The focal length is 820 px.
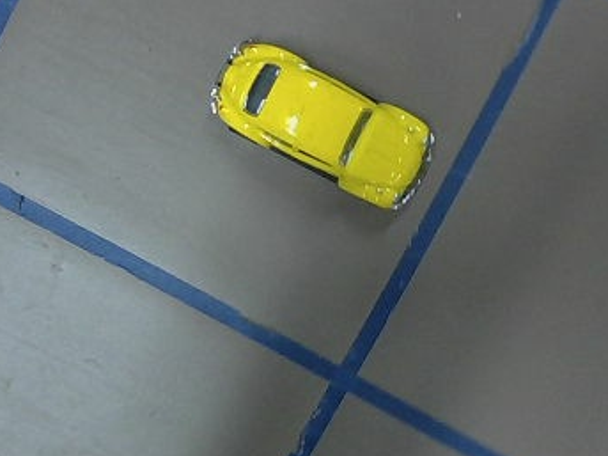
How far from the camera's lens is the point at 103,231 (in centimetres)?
40.3

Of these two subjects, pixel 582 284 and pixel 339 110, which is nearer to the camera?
pixel 339 110

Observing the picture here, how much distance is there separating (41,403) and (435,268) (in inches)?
8.20

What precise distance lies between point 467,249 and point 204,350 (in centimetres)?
14.1

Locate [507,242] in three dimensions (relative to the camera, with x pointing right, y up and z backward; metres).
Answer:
(0.103, -0.007, -0.416)

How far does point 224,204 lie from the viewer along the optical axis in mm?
406

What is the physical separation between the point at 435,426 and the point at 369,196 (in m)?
0.125

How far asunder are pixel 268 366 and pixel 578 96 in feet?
0.675

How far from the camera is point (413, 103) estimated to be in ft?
1.340

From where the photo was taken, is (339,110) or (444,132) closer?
(339,110)

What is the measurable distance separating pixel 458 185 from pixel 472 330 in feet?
0.243

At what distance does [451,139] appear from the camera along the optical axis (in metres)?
0.411

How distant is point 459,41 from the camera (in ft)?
1.337

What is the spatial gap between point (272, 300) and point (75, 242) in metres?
0.102

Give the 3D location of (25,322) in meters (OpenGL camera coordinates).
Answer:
(-0.138, -0.047, -0.404)

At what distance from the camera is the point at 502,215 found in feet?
1.361

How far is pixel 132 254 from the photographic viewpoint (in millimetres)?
405

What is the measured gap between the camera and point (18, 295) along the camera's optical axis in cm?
40.3

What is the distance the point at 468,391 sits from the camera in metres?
0.420

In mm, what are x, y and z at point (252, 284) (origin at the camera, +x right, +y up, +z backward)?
(-26, -28, -410)
